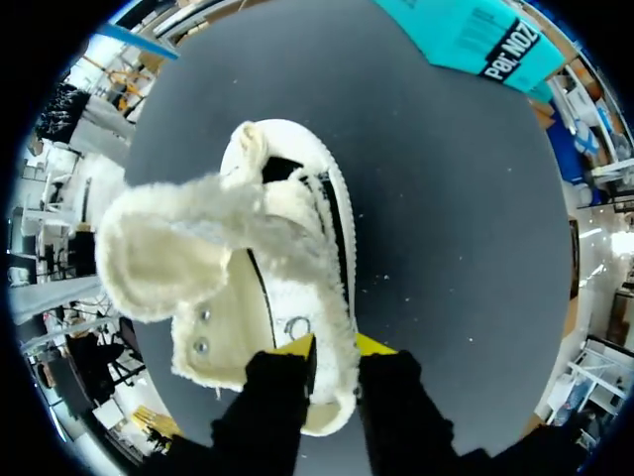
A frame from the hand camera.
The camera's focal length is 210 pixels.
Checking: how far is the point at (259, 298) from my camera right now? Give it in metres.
0.154 m
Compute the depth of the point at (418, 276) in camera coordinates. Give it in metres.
0.169 m
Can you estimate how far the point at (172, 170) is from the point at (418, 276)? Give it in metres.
0.292 m
